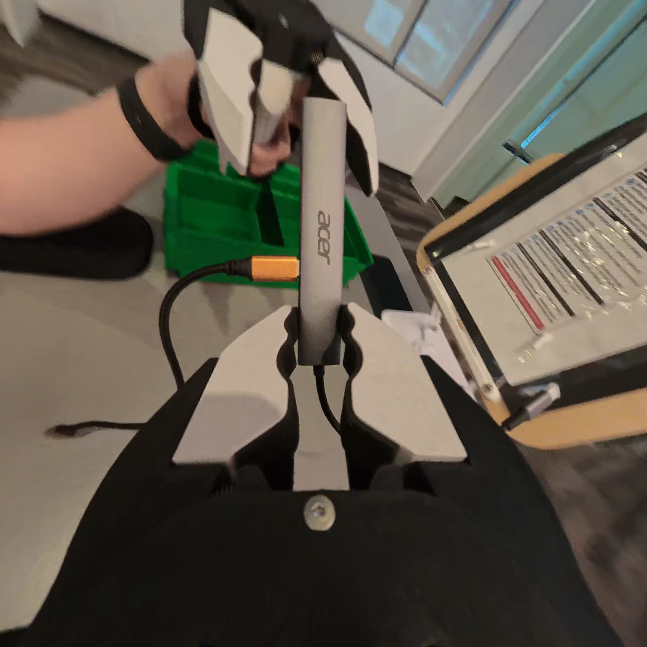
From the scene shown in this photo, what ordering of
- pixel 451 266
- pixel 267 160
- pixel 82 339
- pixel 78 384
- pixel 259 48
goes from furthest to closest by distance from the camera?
pixel 451 266 → pixel 82 339 → pixel 78 384 → pixel 267 160 → pixel 259 48

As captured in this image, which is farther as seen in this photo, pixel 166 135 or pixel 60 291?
pixel 60 291

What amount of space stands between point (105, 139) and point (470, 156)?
376.3 cm

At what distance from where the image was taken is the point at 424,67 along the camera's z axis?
2.503 meters

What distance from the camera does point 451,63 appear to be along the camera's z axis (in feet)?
8.269

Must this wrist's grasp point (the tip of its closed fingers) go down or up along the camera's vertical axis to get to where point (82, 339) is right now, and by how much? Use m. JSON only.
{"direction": "down", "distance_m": 0.024}

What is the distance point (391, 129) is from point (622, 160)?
124.64 inches

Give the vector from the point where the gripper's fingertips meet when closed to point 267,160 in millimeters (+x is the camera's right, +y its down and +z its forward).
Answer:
(-46, -129, 82)

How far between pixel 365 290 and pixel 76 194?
1.460 ft

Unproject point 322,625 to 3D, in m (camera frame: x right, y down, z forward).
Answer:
(0.000, 0.043, 0.038)

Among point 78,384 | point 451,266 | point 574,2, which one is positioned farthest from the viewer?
point 574,2

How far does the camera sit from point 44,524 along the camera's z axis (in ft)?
0.704

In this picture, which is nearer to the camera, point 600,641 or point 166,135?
point 600,641

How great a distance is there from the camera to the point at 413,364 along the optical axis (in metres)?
0.091

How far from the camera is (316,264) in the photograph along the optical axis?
126 millimetres

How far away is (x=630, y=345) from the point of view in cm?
27.6

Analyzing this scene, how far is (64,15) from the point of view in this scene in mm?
1758

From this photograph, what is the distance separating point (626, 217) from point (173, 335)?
1.759 feet

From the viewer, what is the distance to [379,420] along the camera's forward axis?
0.236 feet

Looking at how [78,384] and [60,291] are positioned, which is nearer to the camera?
[78,384]

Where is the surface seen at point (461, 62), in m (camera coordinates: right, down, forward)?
(1.290, -2.437, 2.531)

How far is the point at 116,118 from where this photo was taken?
0.230 metres

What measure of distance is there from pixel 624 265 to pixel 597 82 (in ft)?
15.130

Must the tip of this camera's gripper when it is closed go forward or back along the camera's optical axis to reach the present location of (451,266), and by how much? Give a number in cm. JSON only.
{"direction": "forward", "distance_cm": 27.1}

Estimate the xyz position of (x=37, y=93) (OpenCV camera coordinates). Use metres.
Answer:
(-0.469, -0.377, 0.445)

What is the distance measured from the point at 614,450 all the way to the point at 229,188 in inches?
126.67

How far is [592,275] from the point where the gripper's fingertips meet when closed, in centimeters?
35.0
